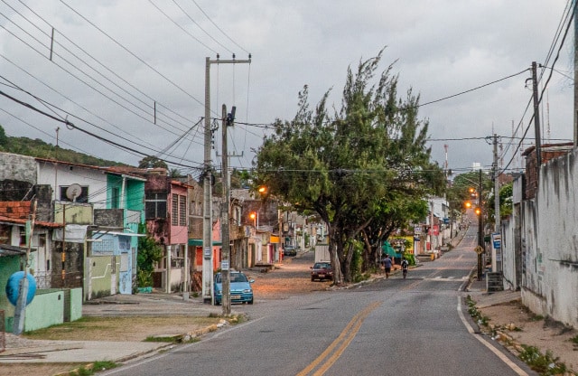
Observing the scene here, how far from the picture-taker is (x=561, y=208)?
2181 centimetres

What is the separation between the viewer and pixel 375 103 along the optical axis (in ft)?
174

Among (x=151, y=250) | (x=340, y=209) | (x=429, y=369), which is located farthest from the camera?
(x=340, y=209)

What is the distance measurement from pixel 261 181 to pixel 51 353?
34602mm

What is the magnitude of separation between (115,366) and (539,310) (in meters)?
14.9

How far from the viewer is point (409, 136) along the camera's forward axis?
52781 millimetres

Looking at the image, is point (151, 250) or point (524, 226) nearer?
point (524, 226)

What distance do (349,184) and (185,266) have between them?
1189cm

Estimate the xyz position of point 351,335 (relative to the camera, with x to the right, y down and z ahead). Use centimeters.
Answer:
(172, 404, 2166)

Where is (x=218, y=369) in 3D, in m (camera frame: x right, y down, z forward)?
(-1.36, 3.48, 15.21)

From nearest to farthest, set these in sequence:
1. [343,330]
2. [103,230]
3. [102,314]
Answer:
[343,330] → [102,314] → [103,230]

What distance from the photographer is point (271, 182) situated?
51500mm

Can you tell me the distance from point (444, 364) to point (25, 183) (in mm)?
26688

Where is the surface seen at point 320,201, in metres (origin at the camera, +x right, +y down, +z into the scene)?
(2.16, 0.91, 54.75)

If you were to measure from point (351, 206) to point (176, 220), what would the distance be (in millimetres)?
13669

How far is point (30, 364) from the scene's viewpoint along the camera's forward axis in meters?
16.1

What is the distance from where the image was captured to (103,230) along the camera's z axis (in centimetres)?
3772

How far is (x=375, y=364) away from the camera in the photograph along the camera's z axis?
15.2 metres

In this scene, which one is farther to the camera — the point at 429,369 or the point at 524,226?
the point at 524,226

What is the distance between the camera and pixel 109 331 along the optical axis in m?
24.2

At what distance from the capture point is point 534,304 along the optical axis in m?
27.1

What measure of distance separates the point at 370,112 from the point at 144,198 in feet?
51.3

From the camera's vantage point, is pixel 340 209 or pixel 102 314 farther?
pixel 340 209
